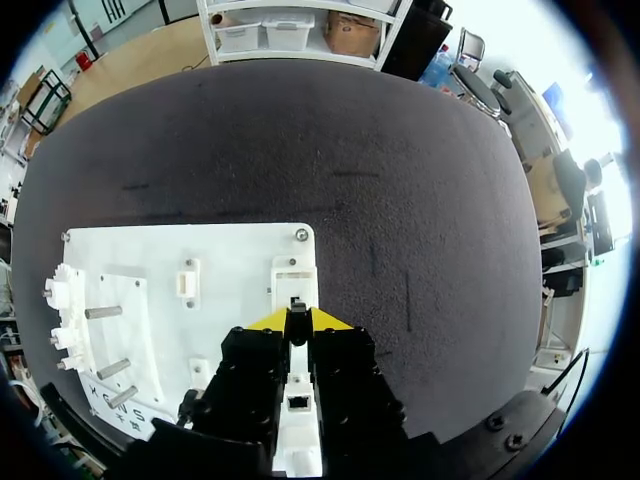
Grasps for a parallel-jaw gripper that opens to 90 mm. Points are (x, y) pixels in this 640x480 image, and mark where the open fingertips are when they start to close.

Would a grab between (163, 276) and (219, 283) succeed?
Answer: Yes

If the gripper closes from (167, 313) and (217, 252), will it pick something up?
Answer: Yes

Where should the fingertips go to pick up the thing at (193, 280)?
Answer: [[171, 282], [210, 286]]

